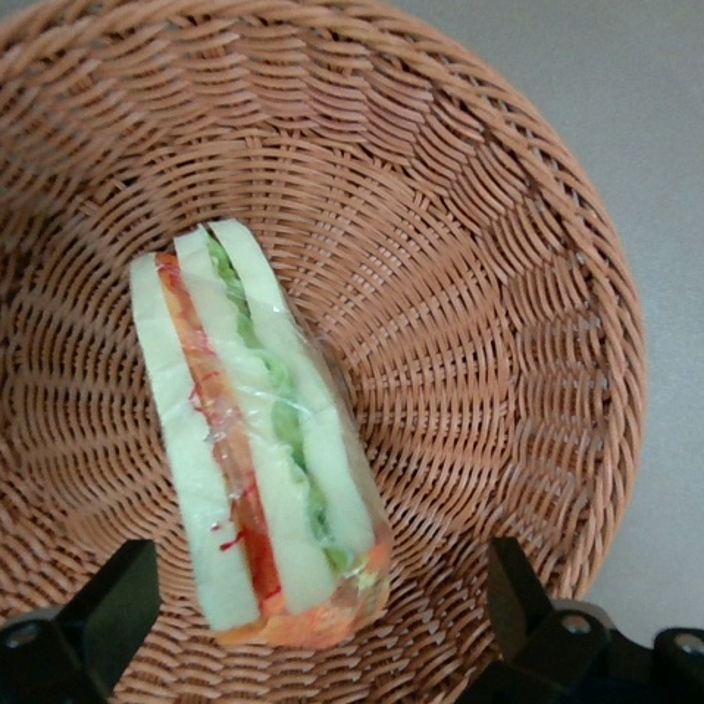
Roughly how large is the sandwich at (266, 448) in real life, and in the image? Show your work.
True size ≈ 14.9 cm
Opposite edges: (214, 224), (312, 646)
Size in the image = √((312 - 214)² + (646 - 224)²) = 433 px
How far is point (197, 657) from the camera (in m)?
0.248
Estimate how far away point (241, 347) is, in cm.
17.7
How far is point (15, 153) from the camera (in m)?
0.199
